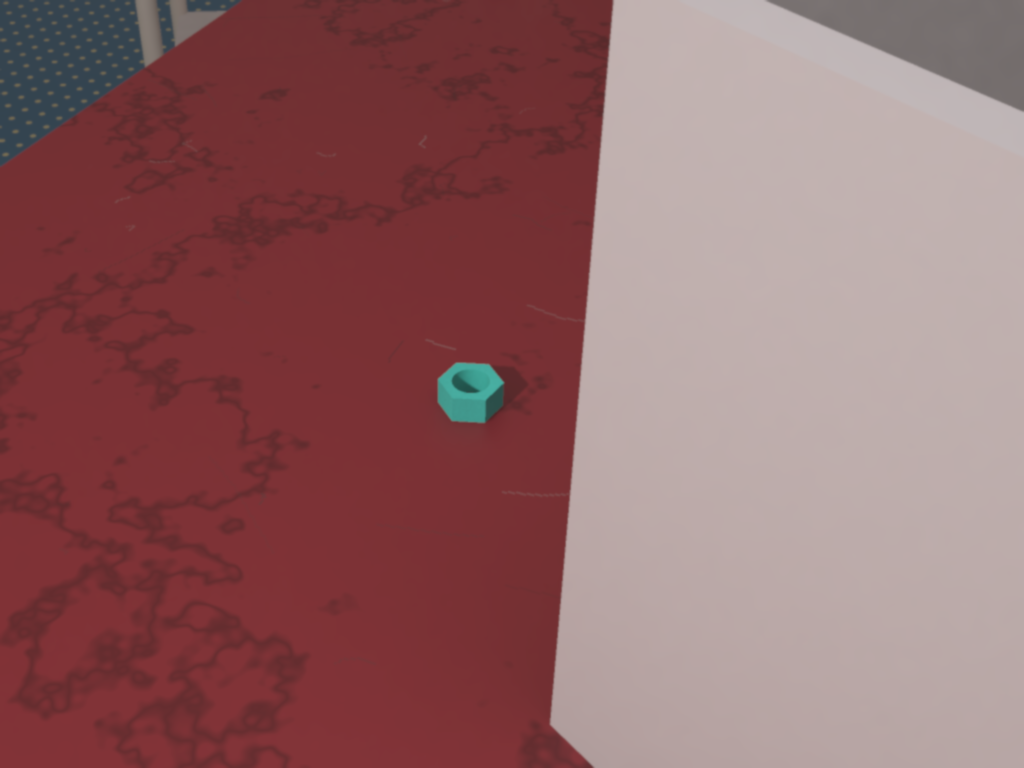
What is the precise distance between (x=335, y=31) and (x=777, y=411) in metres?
0.422

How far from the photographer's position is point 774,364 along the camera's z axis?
19.2 centimetres

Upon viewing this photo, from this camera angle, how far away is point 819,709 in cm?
21.5

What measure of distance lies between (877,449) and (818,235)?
3.1 centimetres

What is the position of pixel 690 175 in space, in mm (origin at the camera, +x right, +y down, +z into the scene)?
(26, -30, 190)

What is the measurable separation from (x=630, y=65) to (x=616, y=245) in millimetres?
30

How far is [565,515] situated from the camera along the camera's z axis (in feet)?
1.127

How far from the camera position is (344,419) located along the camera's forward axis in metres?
0.370

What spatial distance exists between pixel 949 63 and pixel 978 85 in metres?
0.015

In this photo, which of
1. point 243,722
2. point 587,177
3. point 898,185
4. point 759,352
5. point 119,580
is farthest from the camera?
point 587,177

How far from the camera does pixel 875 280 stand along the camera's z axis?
171 mm

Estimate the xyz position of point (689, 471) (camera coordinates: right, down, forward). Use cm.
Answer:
(2.9, 1.4, 21.8)

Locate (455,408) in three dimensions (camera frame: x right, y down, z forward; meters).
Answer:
(-0.016, 0.007, 0.368)

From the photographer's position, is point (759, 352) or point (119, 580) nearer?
point (759, 352)

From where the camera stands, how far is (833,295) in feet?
0.584

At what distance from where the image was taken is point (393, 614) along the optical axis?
31.5cm

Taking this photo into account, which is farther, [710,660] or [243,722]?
[243,722]

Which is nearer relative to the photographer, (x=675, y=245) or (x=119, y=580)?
(x=675, y=245)

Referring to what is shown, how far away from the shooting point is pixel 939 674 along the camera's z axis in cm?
19.1

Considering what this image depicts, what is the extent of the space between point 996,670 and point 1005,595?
0.013 meters

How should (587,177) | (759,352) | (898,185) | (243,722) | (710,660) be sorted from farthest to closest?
(587,177)
(243,722)
(710,660)
(759,352)
(898,185)

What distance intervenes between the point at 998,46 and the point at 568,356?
0.174 meters

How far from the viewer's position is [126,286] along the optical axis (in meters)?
0.417
